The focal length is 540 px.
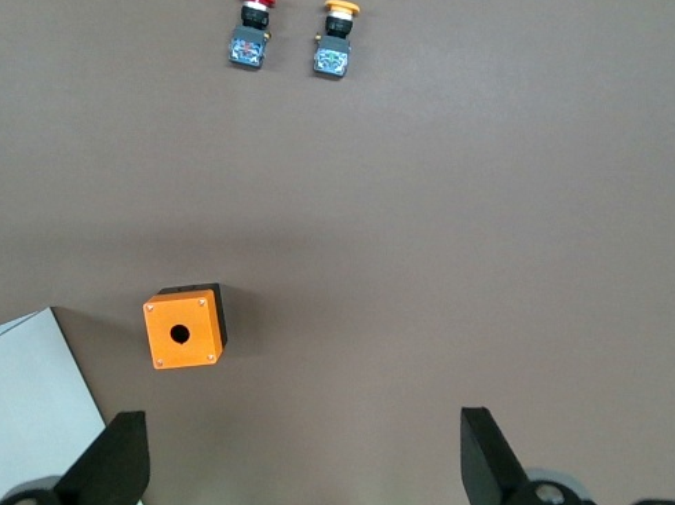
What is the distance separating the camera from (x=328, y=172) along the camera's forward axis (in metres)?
0.621

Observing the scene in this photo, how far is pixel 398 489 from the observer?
2.329 ft

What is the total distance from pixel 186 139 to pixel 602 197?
1.622 feet

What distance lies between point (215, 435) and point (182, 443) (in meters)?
0.045

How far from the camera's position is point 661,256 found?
64.1cm

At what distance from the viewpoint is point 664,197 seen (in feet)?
2.052

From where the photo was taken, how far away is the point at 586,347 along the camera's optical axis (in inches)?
26.23

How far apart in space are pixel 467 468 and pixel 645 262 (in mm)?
605

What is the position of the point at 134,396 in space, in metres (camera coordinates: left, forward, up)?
(0.257, 0.681, -0.182)

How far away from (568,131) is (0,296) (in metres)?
0.709

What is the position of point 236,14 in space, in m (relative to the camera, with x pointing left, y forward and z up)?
(0.113, 0.582, 0.267)

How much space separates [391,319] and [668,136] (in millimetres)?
390

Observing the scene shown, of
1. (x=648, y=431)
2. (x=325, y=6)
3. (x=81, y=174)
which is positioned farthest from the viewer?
(x=648, y=431)

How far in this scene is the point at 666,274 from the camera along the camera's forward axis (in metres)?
0.646

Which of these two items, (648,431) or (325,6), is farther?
(648,431)

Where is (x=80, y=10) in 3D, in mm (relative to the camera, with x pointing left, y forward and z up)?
(289, 582, 273)

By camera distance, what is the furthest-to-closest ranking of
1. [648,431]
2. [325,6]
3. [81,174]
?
1. [648,431]
2. [81,174]
3. [325,6]

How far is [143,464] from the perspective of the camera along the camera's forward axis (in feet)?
0.490

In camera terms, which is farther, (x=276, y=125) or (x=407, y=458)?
(x=407, y=458)

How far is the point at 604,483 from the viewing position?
27.81 inches

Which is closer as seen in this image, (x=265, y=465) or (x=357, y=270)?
(x=357, y=270)

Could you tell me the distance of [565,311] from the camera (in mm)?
656

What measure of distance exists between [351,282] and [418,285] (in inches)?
3.16
